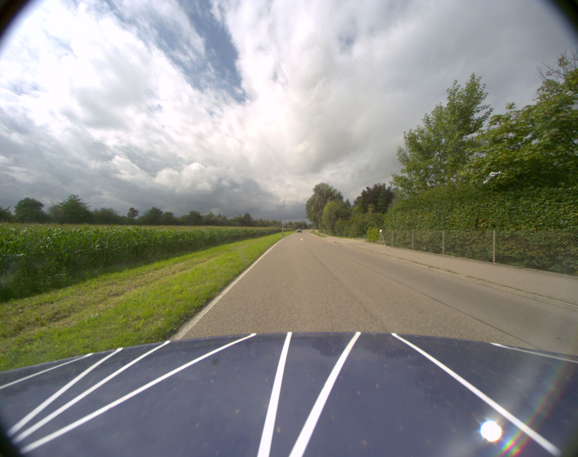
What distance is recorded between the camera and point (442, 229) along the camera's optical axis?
1022 cm

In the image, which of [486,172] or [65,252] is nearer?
[486,172]

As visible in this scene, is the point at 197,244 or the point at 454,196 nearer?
the point at 454,196

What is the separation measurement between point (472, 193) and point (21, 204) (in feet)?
349

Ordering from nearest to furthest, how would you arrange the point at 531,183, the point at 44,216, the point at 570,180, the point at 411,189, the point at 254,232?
the point at 570,180 < the point at 531,183 < the point at 411,189 < the point at 254,232 < the point at 44,216

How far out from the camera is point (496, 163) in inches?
279

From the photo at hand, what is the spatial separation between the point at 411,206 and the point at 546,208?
20.9ft

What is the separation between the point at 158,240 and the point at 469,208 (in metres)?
16.9

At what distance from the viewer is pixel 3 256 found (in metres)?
5.95

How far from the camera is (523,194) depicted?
6680 mm

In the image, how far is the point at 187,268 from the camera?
9751 millimetres

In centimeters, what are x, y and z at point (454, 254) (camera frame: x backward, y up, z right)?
(-984, -117, 798)

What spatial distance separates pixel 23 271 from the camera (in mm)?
6611

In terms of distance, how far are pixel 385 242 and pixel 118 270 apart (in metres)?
16.5

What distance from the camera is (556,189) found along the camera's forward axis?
19.0 ft

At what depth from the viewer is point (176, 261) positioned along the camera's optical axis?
11174 millimetres

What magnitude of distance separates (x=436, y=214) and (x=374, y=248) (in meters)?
4.57

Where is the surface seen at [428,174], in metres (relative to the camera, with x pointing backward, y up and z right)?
(-12.83, 3.53, 8.75)

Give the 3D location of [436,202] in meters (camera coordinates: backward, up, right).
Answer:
(-10.38, 1.47, 7.48)

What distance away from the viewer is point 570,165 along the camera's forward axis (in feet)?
17.9

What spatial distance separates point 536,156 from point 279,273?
8.37 metres

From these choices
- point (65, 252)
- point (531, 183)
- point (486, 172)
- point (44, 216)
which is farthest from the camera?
point (44, 216)

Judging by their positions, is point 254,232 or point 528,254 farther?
point 254,232
